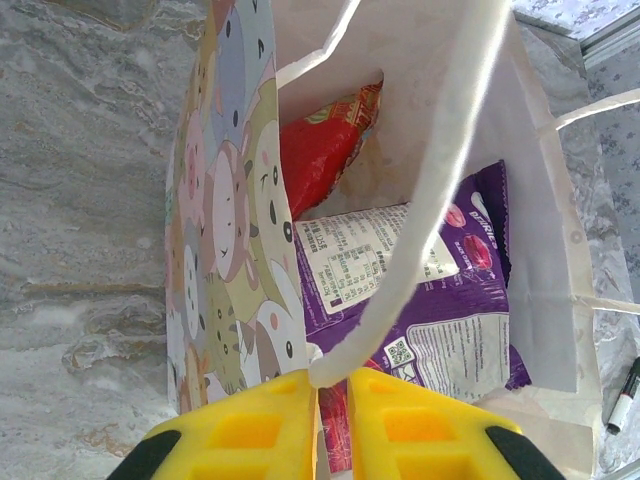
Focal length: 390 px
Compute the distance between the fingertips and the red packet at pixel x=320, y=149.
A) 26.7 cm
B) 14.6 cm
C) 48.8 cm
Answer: B)
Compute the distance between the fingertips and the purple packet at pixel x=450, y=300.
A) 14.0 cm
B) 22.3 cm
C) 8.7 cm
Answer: C)
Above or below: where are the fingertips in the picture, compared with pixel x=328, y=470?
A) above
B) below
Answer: A)
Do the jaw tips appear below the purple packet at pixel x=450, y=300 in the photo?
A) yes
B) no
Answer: A)
